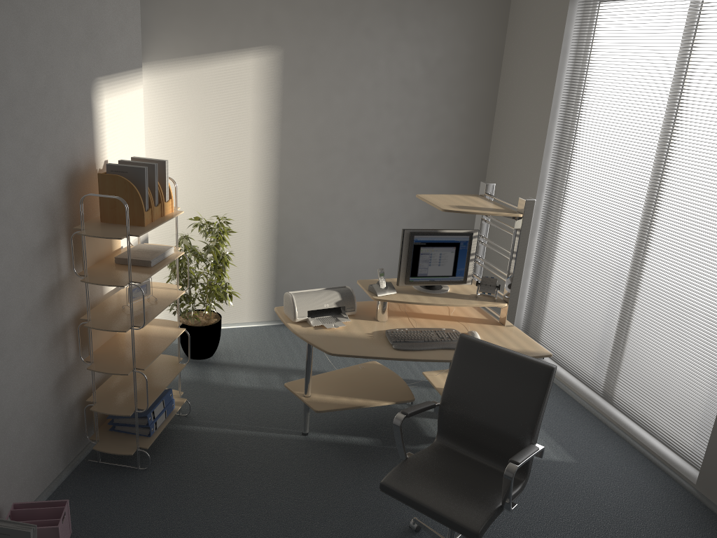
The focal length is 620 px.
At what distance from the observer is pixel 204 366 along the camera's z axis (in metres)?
4.71

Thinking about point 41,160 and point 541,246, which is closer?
point 41,160

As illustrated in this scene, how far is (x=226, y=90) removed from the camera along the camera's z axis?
15.6ft

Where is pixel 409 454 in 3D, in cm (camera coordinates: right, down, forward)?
(24, 89, 298)

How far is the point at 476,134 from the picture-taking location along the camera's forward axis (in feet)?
18.3

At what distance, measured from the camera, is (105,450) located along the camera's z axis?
3.44 metres

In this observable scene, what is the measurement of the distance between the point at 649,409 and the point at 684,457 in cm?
37

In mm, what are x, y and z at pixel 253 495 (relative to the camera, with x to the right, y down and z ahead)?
(-574, 1235, 3384)

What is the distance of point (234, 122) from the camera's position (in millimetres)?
4857

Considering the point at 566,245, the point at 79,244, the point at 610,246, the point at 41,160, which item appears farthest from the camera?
the point at 566,245

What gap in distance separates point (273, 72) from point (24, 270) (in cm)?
262

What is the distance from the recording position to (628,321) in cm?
423

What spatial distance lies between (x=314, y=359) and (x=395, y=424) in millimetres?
2200

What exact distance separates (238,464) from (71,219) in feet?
5.43

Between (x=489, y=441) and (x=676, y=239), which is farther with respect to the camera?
(x=676, y=239)

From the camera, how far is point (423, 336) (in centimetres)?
370

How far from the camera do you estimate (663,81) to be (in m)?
4.03

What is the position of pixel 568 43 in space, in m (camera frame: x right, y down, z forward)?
(1.58, -1.70, 4.69)

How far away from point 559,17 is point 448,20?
3.00 feet

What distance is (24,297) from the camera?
9.56 ft

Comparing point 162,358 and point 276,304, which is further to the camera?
point 276,304

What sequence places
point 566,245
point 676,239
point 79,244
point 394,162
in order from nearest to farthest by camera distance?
point 79,244 < point 676,239 < point 566,245 < point 394,162

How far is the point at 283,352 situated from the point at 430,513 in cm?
261
